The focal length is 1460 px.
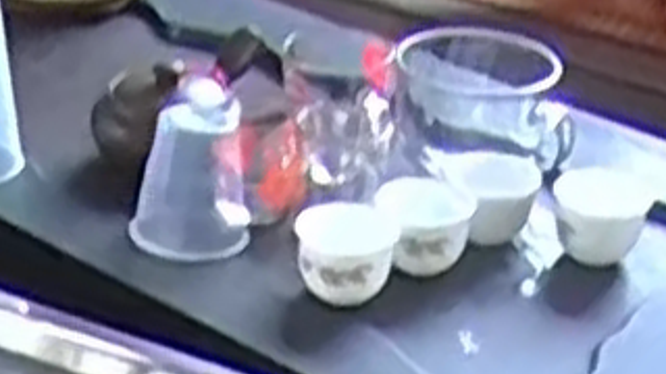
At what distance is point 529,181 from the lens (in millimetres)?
881

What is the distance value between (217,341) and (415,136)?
249mm

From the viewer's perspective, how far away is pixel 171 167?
33.21 inches

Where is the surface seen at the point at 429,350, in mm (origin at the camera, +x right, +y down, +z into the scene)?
(52, 88, 784)

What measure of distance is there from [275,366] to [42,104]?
1.198ft

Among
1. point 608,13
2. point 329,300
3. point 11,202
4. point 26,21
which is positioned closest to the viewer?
point 329,300

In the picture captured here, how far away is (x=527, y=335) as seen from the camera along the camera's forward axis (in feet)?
2.64

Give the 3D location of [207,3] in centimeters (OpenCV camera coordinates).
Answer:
(-10.6, -15.5, 124.3)

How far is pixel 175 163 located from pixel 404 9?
3.466ft

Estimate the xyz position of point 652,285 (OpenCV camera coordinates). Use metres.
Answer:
(0.185, 0.057, 0.843)

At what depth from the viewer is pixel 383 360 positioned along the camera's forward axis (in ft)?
2.53

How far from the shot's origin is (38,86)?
1.07 metres

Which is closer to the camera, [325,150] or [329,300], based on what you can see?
[329,300]

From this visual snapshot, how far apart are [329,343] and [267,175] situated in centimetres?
14.9

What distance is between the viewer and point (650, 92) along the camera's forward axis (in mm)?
1813

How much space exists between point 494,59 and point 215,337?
320mm

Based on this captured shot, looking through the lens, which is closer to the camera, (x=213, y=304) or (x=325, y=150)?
(x=213, y=304)

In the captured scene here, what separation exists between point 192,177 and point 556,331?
225mm

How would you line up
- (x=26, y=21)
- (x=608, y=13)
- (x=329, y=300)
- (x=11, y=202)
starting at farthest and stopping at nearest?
(x=608, y=13), (x=26, y=21), (x=11, y=202), (x=329, y=300)

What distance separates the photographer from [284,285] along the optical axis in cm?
82.3

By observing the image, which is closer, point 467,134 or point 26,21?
point 467,134

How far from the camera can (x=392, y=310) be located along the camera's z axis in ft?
2.68

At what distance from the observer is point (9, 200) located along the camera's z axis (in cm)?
91.7
